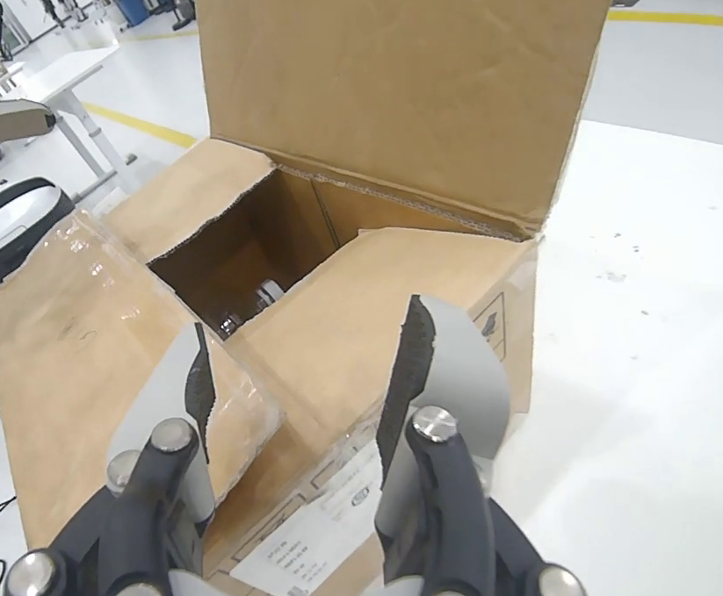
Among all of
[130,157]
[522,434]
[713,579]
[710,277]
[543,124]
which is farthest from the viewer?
[130,157]

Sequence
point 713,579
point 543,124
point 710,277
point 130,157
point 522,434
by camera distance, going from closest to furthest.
point 543,124
point 713,579
point 522,434
point 710,277
point 130,157

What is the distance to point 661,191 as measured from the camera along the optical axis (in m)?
0.40

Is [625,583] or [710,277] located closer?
[625,583]

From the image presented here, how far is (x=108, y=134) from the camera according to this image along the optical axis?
3.01 m

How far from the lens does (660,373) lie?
29.2 centimetres

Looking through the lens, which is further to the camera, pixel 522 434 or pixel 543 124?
pixel 522 434

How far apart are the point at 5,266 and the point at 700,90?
276.9 centimetres

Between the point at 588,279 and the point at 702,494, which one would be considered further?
the point at 588,279

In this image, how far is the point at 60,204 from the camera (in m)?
1.86

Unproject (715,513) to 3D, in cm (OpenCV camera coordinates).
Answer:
(19.5, 11.7, 23.2)

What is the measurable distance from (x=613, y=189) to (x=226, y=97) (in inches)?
13.83

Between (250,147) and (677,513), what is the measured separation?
36.6cm

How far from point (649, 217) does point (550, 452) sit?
0.23m

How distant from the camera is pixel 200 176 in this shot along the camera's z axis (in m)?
0.32

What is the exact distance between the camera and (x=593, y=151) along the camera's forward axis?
455 mm

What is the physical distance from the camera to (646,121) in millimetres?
1410

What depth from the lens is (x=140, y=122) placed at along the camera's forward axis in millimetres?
2949

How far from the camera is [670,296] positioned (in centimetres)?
32.7

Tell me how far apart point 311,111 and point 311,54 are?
0.101 ft

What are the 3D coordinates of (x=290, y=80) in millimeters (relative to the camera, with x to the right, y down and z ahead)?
(-47, -139, 274)

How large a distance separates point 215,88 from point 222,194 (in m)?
0.11

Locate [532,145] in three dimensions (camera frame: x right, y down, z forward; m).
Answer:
(0.071, -0.064, 0.190)
